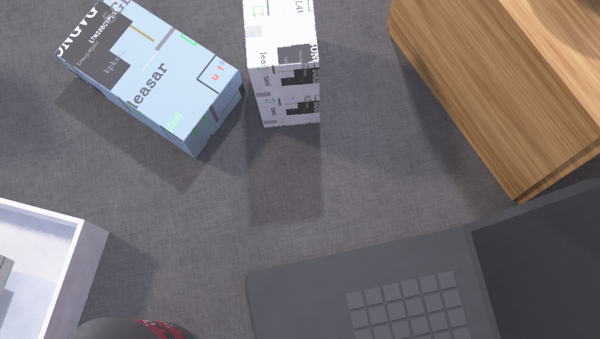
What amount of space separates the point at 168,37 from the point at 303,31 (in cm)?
18.2

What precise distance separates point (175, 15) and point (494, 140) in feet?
1.262

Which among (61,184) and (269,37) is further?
(61,184)

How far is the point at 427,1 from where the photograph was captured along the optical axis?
606 millimetres

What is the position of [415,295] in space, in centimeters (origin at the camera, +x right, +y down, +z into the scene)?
(11.6, 12.7, 66.2)

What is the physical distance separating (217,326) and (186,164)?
0.580 ft

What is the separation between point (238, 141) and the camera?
72.1 cm

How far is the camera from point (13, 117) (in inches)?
29.02

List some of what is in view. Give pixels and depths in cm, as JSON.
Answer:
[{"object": "box", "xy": [283, 60], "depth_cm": 56.5}]

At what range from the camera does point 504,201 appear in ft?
2.278

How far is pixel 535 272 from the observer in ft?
1.969

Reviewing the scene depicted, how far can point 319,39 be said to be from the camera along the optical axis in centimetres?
74.8

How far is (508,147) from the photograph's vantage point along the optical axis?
62.7 centimetres

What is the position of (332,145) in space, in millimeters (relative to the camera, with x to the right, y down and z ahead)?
(36, -27, 716)

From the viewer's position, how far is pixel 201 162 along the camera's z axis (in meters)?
0.717

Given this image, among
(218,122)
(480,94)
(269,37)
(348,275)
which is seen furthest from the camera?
(218,122)

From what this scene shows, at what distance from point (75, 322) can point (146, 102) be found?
0.236m
